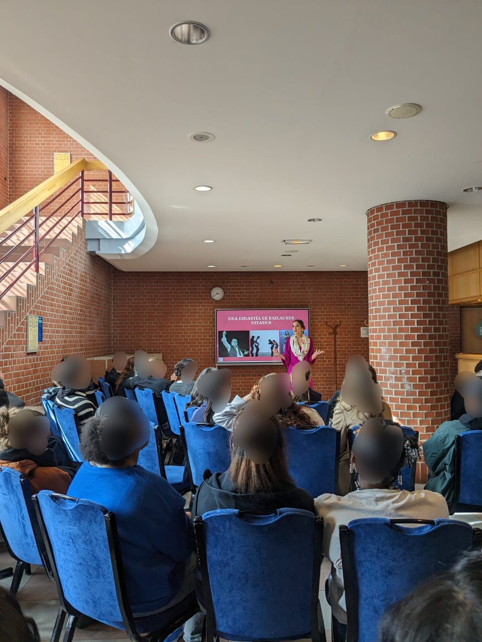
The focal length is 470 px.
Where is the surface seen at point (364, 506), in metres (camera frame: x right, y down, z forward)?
(0.43, 0.65, 1.66)

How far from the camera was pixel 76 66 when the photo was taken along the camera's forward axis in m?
2.43

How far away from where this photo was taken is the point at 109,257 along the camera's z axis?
25.4 ft

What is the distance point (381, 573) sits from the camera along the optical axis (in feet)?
4.90

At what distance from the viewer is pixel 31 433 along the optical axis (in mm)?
2348

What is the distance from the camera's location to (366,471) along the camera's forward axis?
1.71 metres

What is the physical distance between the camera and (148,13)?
79.0 inches

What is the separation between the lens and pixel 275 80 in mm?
2559

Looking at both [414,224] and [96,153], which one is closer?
[96,153]

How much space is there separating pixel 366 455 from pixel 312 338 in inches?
342

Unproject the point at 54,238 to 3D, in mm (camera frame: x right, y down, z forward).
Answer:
(-2418, -1066, 6121)

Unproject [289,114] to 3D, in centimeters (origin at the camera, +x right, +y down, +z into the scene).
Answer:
(31, -130, 296)

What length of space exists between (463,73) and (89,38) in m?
1.91

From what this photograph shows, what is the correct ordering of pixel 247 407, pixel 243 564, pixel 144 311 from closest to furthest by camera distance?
pixel 243 564, pixel 247 407, pixel 144 311

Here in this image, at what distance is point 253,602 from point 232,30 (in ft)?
7.62

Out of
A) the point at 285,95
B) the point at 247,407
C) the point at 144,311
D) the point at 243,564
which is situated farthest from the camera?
the point at 144,311

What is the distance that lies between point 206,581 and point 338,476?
180 centimetres

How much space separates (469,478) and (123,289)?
828cm

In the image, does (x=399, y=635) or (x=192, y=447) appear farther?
(x=192, y=447)

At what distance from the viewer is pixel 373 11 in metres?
2.00

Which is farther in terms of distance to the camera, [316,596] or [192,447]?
[192,447]

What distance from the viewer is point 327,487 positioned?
9.80 ft

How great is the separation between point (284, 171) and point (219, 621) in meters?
3.36
